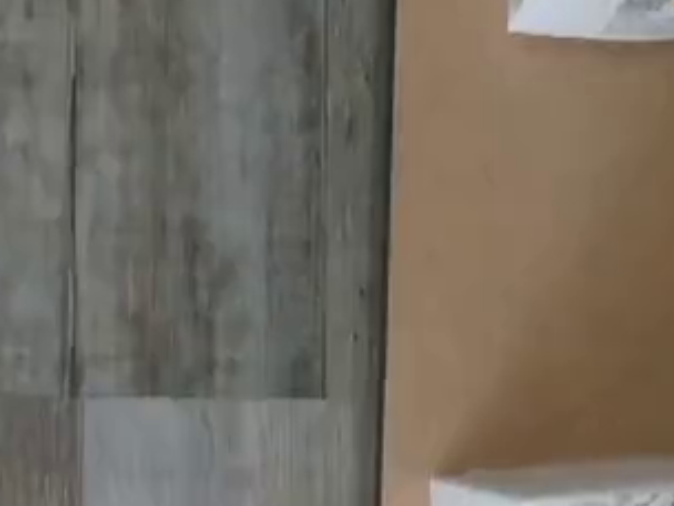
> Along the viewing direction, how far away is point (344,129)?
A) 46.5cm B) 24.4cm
A
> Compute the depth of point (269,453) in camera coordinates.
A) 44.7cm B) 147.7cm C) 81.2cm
A
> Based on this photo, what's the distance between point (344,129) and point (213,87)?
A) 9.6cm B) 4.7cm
B
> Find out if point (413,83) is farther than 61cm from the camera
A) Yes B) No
B
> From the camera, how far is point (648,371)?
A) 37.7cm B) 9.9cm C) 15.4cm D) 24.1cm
A
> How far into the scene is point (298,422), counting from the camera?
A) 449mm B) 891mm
A
